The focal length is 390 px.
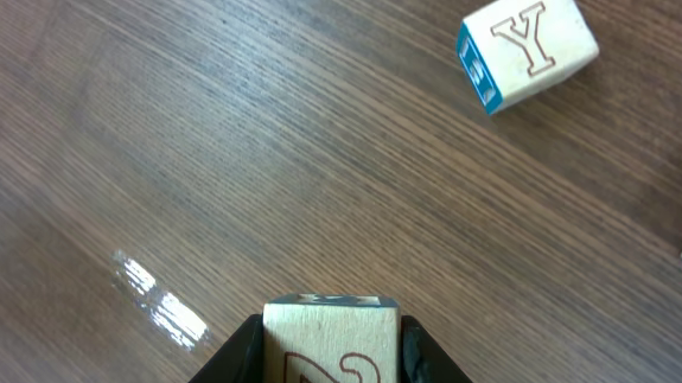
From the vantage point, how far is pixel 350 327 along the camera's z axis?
0.08m

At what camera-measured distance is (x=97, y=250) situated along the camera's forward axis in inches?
7.54

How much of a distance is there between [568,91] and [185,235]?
172 millimetres

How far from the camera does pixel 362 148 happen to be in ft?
0.53

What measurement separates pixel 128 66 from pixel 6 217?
0.11 meters

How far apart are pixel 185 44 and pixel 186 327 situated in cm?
13.4

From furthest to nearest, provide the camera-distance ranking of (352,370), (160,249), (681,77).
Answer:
(160,249)
(681,77)
(352,370)

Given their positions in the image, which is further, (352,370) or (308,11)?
(308,11)

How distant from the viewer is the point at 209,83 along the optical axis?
0.18 meters

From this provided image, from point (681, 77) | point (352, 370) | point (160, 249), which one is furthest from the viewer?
point (160, 249)

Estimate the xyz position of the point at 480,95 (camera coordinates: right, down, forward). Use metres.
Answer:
(0.053, -0.036, 0.147)

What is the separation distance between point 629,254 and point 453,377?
4.47 inches

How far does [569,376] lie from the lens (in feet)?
0.47

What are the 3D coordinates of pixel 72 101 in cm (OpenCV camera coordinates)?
(-13.8, -4.7, 19.4)

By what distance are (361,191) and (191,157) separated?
0.08m

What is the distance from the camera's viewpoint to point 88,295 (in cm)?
19.3

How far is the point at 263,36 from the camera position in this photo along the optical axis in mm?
171

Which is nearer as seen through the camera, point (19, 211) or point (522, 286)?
point (522, 286)

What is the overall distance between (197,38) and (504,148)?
0.473 feet

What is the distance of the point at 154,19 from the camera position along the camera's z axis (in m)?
0.18

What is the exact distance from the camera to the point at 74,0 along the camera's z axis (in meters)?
0.19

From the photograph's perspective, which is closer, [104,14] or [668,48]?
[668,48]

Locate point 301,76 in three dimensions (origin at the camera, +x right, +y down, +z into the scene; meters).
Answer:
(-0.017, -0.050, 0.167)
